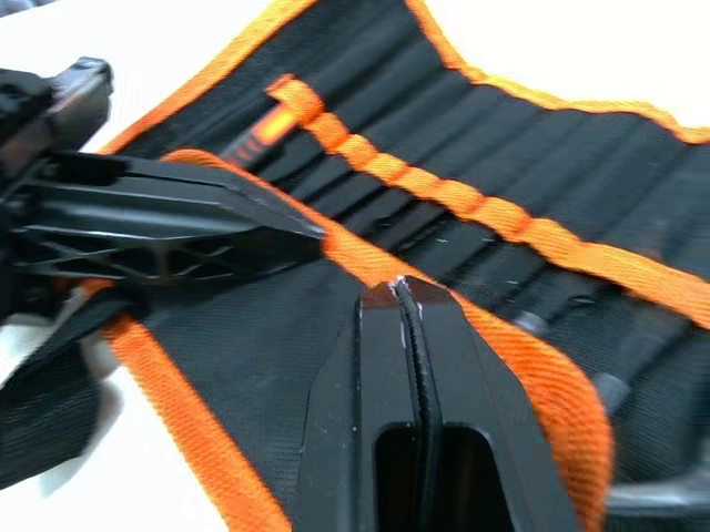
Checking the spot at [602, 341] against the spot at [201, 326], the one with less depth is the spot at [602, 341].
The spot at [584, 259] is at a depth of 10 cm.
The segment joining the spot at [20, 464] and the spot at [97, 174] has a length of 7 cm.
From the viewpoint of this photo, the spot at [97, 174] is 12 cm away.
